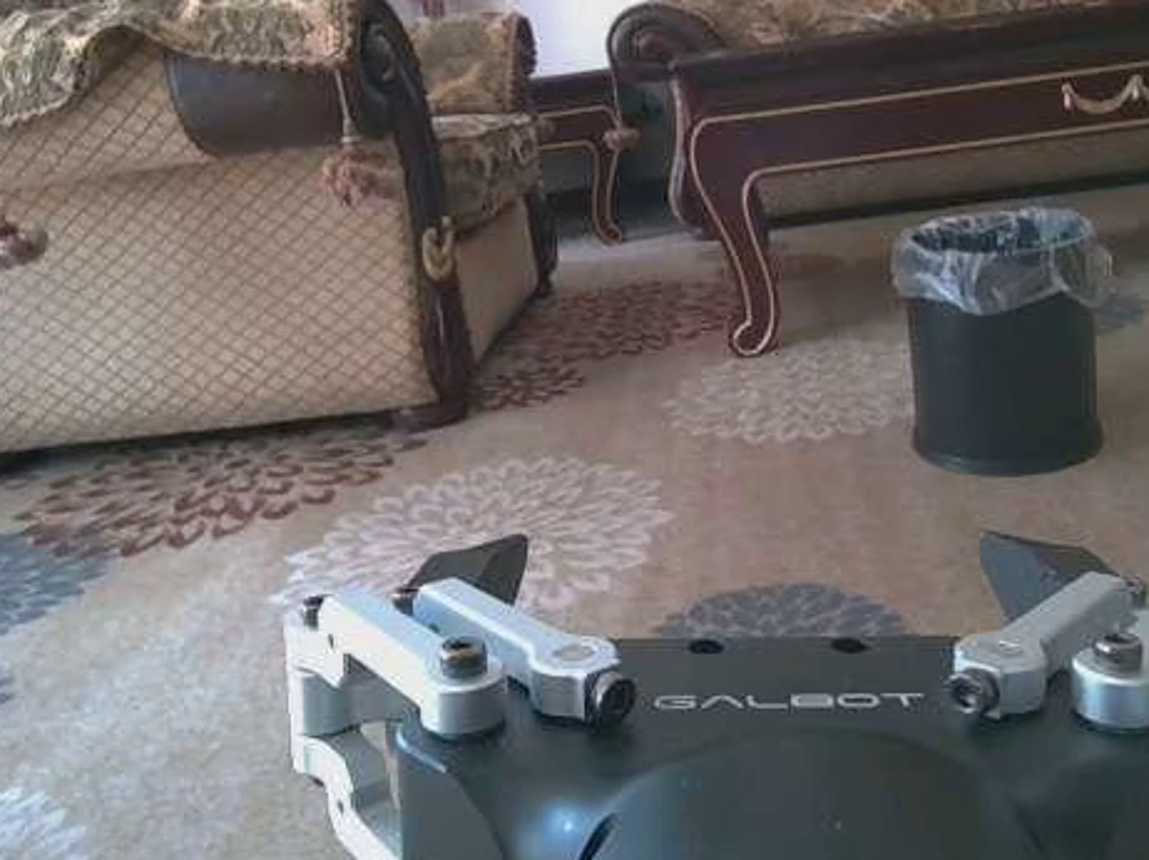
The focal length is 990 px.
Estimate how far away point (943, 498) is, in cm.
109.6
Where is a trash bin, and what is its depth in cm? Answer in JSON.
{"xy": [1003, 289], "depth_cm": 104.7}
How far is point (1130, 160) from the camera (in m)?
2.73
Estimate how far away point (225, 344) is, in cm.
148.0
